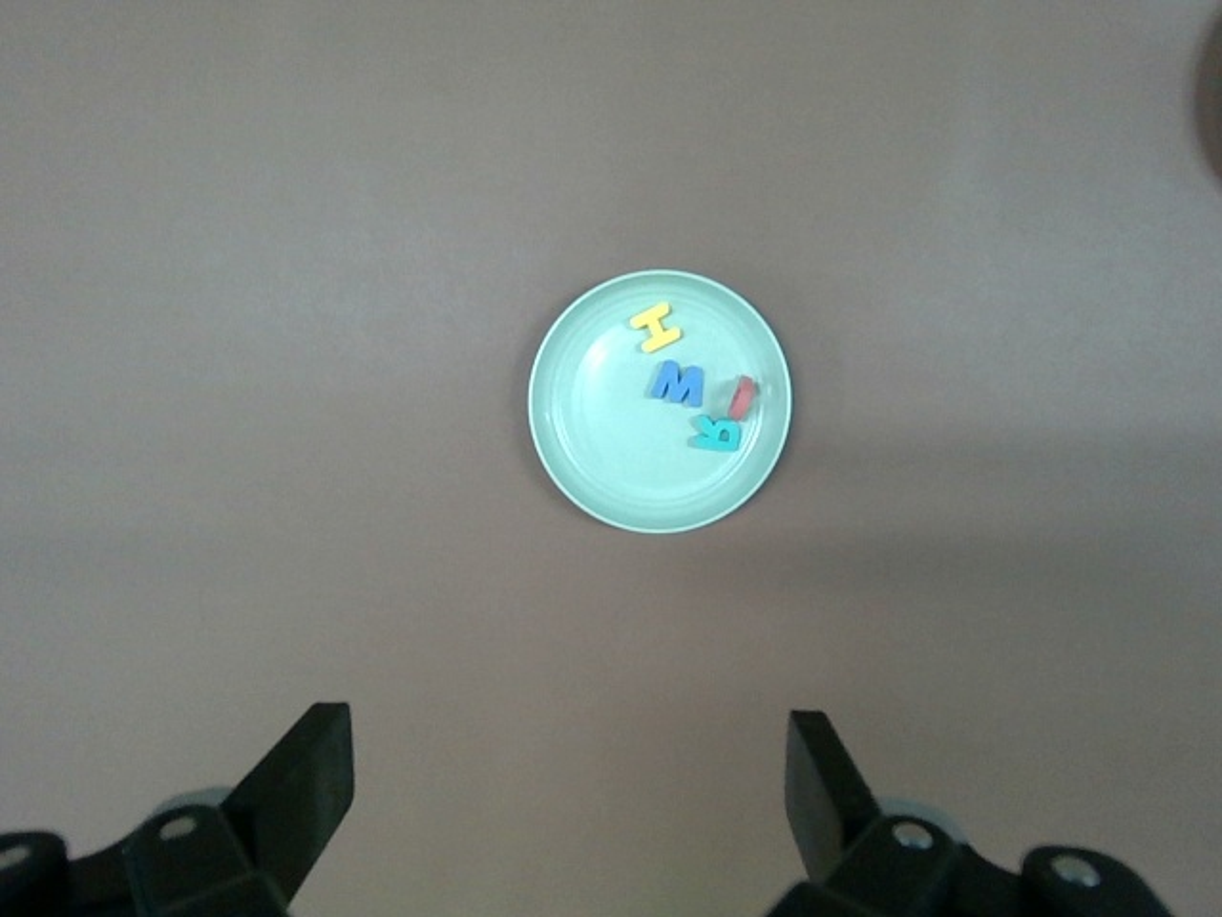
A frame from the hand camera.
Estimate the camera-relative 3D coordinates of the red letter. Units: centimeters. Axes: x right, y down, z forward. (9.9, -5.5, 57.8)
